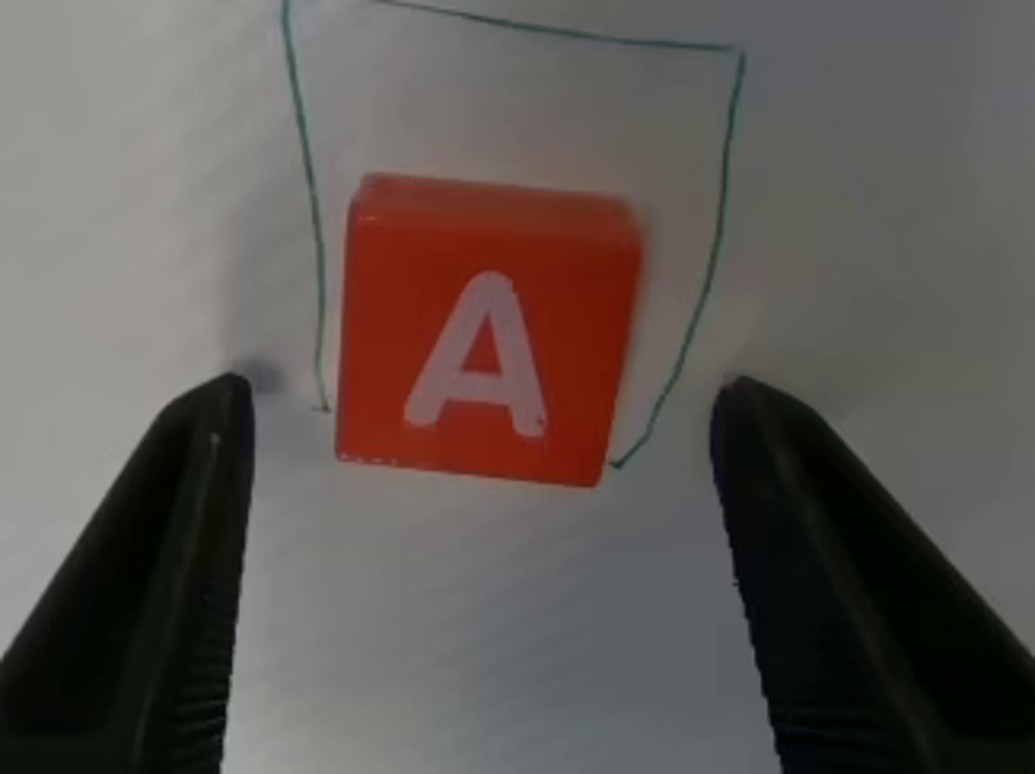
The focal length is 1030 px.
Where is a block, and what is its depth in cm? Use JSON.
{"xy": [485, 329], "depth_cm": 10.5}
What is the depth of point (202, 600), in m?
0.099
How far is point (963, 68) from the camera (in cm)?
10.4
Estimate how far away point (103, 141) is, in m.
0.115
